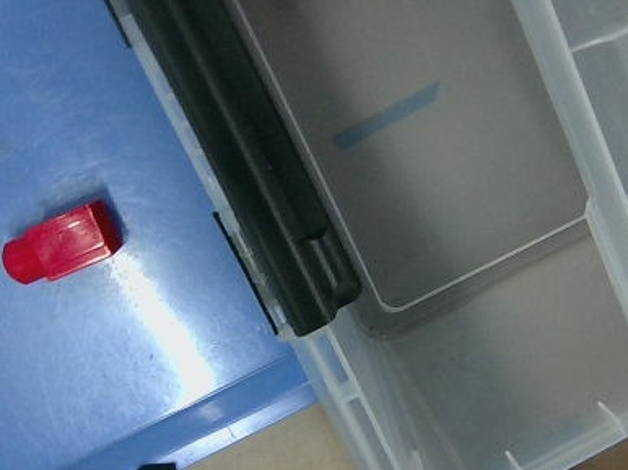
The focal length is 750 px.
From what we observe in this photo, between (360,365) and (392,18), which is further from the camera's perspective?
(392,18)

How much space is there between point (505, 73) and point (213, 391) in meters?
0.261

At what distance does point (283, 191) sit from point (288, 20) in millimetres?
186

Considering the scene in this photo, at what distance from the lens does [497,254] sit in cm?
46.6

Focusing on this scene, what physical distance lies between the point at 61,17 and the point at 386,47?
0.184 metres

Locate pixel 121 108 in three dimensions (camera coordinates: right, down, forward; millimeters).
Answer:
(-109, -72, 432)

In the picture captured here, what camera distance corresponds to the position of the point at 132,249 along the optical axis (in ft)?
1.463

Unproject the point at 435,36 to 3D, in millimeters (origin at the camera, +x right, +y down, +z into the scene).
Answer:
(72, -118, 440)

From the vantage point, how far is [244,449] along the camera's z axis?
47.3 centimetres

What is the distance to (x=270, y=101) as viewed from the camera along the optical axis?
0.914ft

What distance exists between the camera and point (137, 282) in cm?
44.9

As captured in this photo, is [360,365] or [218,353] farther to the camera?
[218,353]

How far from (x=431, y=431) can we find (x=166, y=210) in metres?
0.198

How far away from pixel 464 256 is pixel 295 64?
15.6 centimetres

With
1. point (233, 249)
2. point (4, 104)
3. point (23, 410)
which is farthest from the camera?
point (23, 410)

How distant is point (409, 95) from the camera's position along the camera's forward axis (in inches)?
17.49

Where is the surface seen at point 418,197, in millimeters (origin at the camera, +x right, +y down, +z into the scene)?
(64, -23, 455)

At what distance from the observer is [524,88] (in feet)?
1.477

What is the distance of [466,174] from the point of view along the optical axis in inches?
17.95

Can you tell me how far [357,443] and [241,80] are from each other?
0.146 meters

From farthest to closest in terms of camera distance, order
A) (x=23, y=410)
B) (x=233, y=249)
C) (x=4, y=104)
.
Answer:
(x=23, y=410) → (x=4, y=104) → (x=233, y=249)

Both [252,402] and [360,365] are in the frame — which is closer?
[360,365]

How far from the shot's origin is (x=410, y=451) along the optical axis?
1.038 feet
